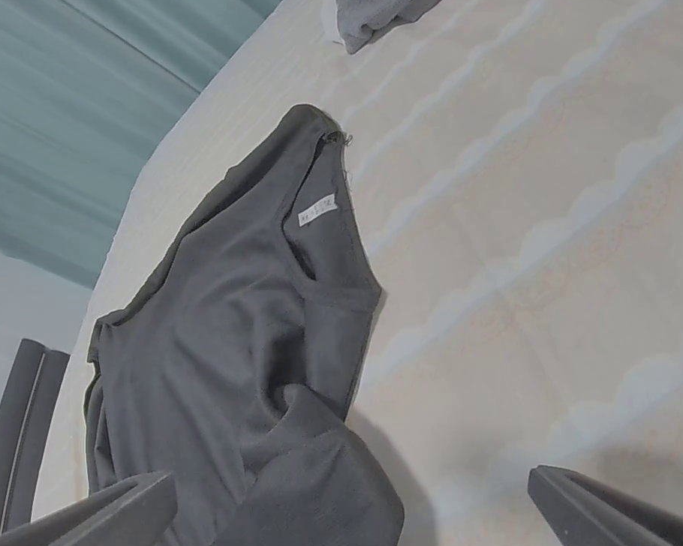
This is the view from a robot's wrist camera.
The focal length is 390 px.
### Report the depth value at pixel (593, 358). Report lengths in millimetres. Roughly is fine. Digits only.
127

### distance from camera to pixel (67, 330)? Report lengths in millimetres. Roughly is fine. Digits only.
2149

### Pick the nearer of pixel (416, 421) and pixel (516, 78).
pixel (416, 421)

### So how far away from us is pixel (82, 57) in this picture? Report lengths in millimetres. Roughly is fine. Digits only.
1359

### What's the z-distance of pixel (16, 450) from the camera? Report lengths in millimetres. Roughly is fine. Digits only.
1569

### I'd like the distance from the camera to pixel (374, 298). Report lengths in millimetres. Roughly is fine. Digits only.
217

